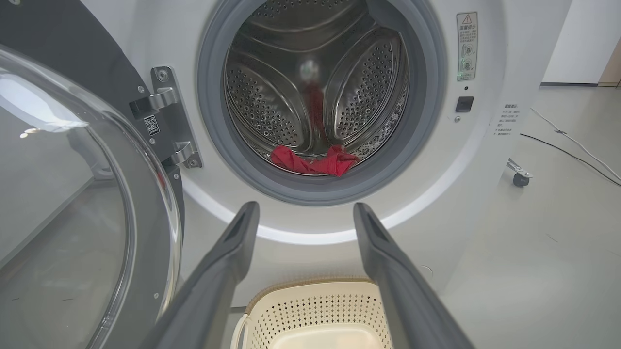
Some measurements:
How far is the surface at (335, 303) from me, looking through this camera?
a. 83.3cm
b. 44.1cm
b. 44.1cm
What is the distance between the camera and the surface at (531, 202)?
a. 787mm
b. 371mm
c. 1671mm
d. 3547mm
a. 787mm
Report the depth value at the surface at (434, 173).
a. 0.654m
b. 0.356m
b. 0.356m
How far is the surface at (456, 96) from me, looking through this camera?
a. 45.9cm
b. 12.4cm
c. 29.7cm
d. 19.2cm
c. 29.7cm
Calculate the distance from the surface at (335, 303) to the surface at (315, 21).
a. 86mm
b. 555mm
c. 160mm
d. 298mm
b. 555mm
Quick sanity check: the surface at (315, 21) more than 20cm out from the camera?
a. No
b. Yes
b. Yes
